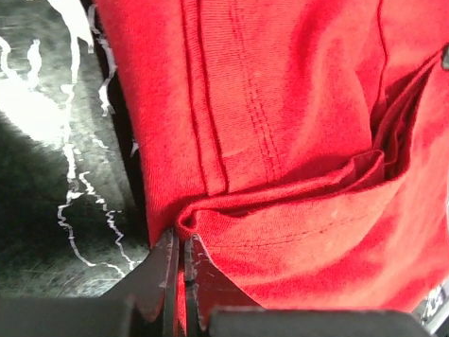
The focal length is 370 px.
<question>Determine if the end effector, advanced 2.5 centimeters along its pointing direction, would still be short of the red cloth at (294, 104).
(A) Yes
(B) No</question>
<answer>(A) Yes</answer>
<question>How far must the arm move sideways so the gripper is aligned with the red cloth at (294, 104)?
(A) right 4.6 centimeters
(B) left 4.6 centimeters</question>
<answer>(A) right 4.6 centimeters</answer>
